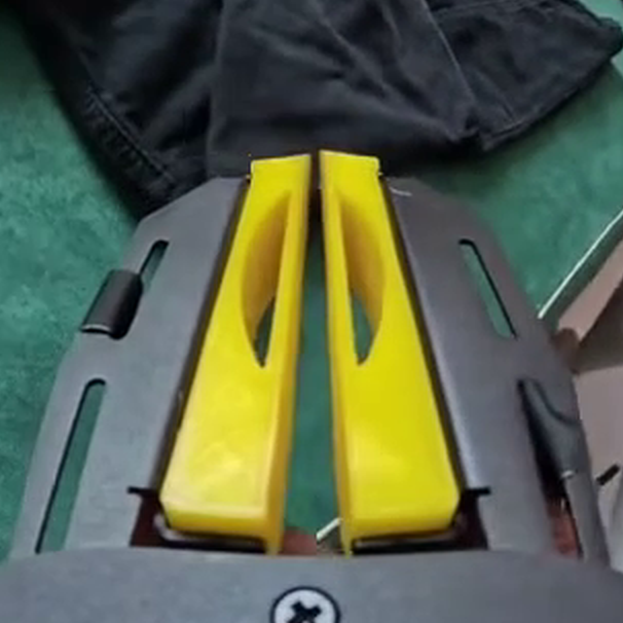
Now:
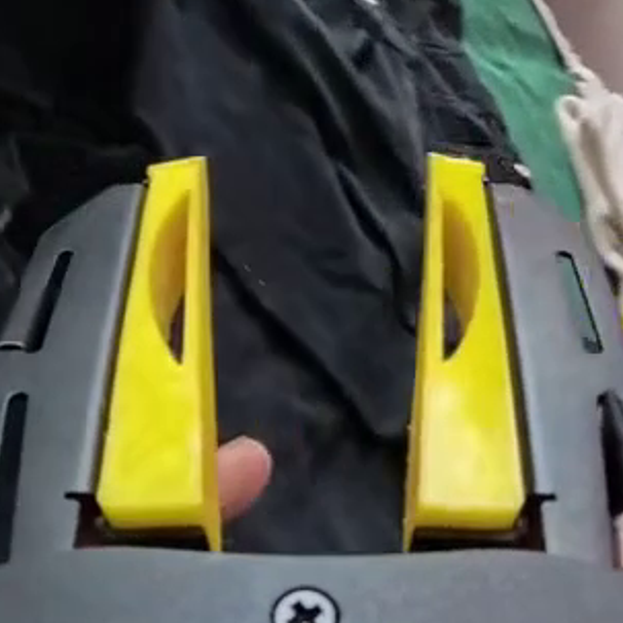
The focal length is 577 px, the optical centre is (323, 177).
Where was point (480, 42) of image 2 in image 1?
out of view
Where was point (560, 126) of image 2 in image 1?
out of view
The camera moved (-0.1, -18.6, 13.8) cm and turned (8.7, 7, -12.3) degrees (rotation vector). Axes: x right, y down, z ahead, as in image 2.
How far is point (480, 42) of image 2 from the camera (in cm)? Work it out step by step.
Match in image 1: out of view, so can't triangulate
Depth by eye ≈ 72.5 cm
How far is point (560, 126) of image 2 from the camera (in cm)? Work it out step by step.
Match in image 1: out of view, so can't triangulate
Depth by eye ≈ 81.8 cm
